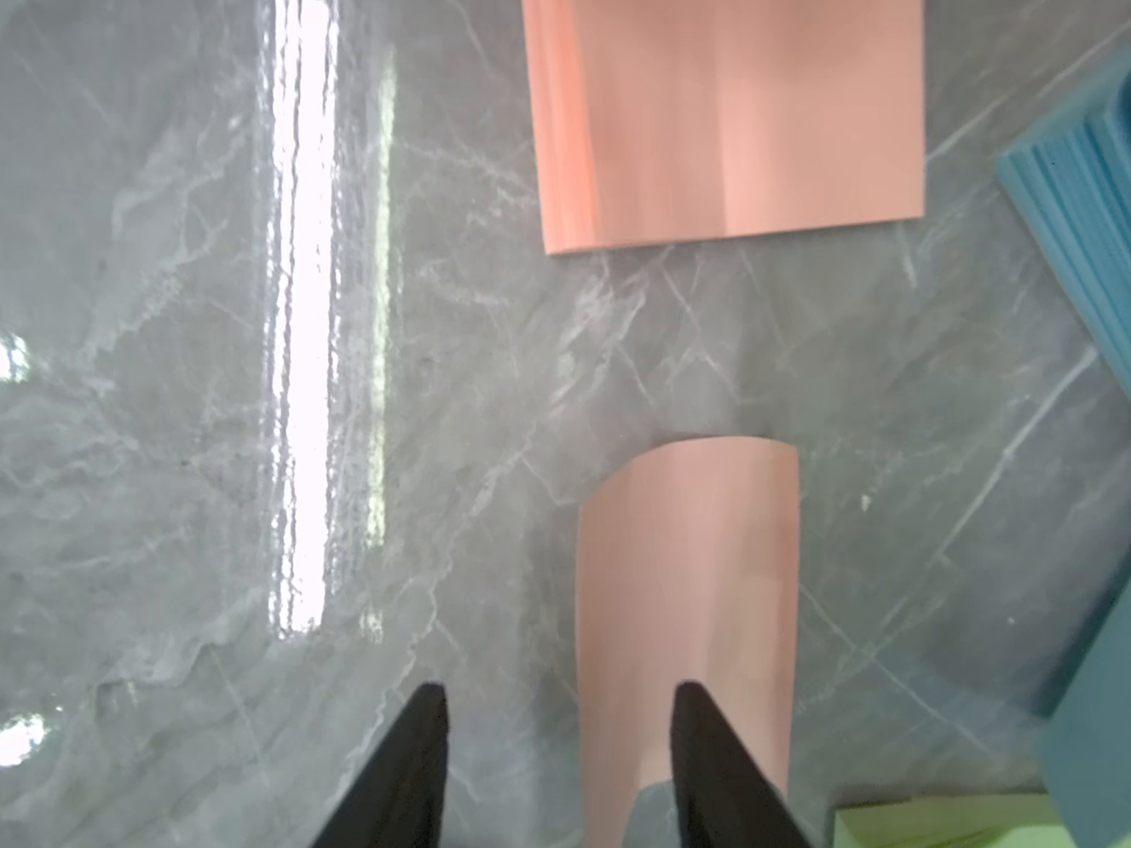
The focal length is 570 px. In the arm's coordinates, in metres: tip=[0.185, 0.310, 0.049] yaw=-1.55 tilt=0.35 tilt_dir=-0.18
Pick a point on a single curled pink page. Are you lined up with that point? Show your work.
Single curled pink page: pixel (690, 560)
Going straight down, the gripper lands at: (553, 605)
Gap right in the image ≈ 0.031 m
Gap up in the image ≈ 0.010 m
Image right, in the arm's axes = (cos(yaw), sin(yaw)) = (cos(-1.55), sin(-1.55)) = (0.021, -1.000)
Image up, in the arm's axes = (-sin(yaw), cos(yaw)) = (1.000, 0.021)
Move = gap right × image right + gap up × image up = 0.031 × (0.021, -1.000) + 0.010 × (1.000, 0.021) = (0.011, -0.031) m
Target = tip + move = (0.185, 0.310) + (0.011, -0.031) = (0.196, 0.279) m
Distance to move = √(0.011² + (-0.031)²) = 0.033 m
Lined up (within 0.02 m)? 0.033 ≥ 0.02, so no
